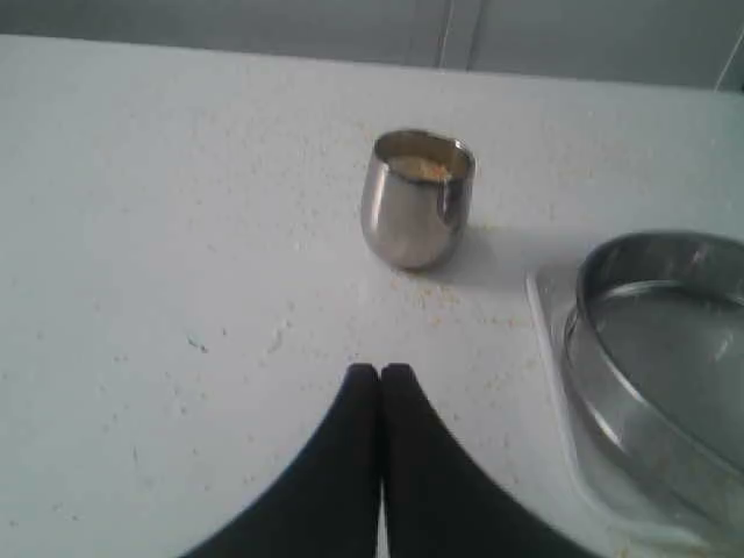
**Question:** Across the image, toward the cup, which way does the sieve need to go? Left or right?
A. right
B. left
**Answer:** B.

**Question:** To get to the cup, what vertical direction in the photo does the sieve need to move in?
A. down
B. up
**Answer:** B.

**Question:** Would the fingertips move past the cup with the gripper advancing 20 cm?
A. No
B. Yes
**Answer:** A.

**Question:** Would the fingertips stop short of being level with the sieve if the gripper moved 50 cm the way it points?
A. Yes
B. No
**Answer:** B.

